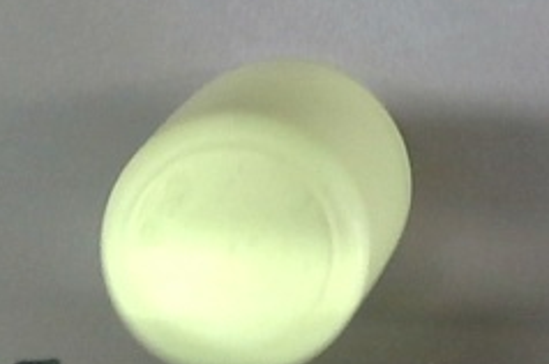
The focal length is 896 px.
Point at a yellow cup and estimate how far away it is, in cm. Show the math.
Position in the image: (257, 217)
Edge pixels: (146, 143), (368, 296)
Size in the image = sqrt((368 - 146)**2 + (296 - 143)**2) = 270 px
Real size ~ 5.7 cm
Depth = focal length * real size / size in the image = 896 * 5.7 / 270 = 18.9 cm
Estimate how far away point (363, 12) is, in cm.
26.6
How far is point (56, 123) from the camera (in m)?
0.268
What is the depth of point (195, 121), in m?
0.186
